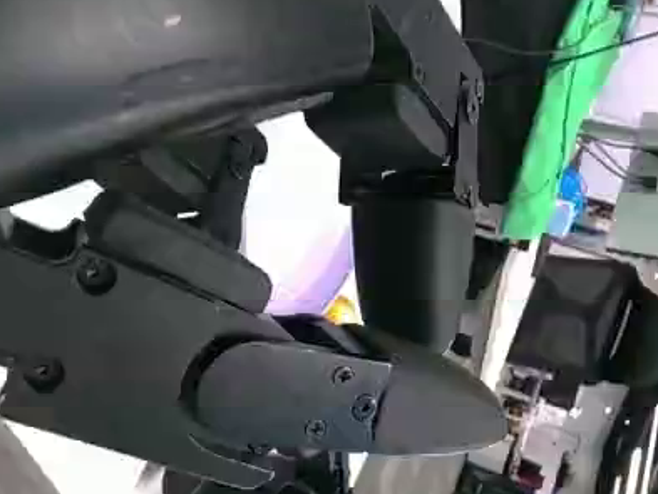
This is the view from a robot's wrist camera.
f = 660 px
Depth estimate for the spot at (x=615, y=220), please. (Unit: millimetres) 1443 mm
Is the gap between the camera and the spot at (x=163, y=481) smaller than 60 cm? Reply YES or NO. YES
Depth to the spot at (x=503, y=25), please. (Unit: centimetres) 89.1 cm
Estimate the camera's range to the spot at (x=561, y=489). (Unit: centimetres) 558.1 cm
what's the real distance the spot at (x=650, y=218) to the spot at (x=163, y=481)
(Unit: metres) 1.346 m
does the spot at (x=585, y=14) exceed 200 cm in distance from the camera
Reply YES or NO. NO
